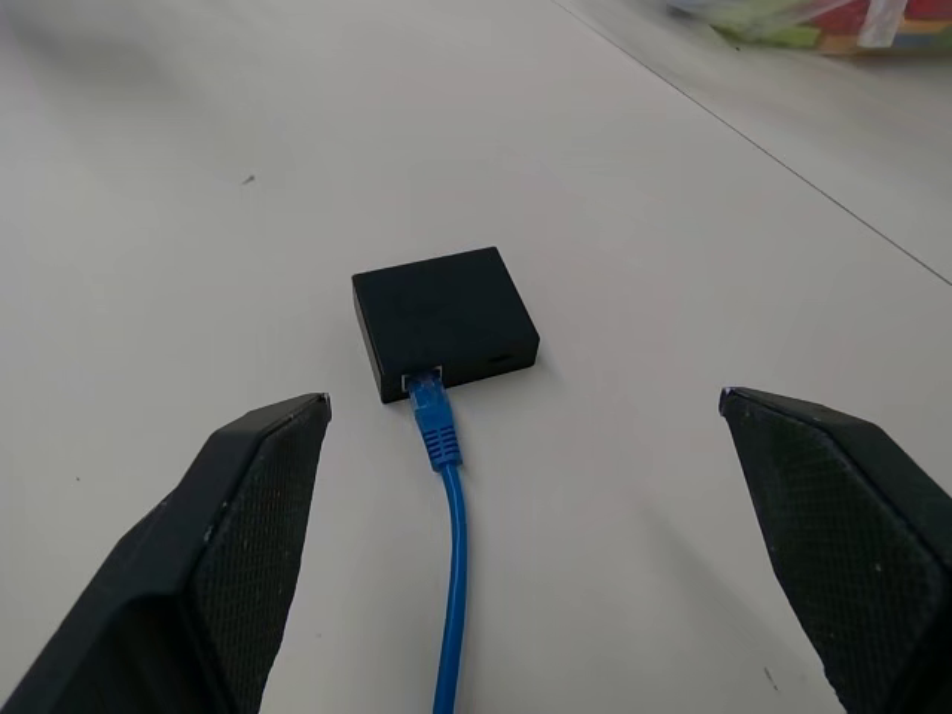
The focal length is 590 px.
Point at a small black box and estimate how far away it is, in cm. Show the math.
Position in the image: (448, 313)
Edges: (365, 340), (521, 301)
Size in pixels = √((521 - 365)² + (340 - 301)²) = 161 px
True size ≈ 5.1 cm
Distance from the camera = focal length · true size / size in pixels = 590 · 5.1 / 161 = 18.7 cm
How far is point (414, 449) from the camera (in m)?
0.173
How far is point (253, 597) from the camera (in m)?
0.068
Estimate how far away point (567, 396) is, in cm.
18.9
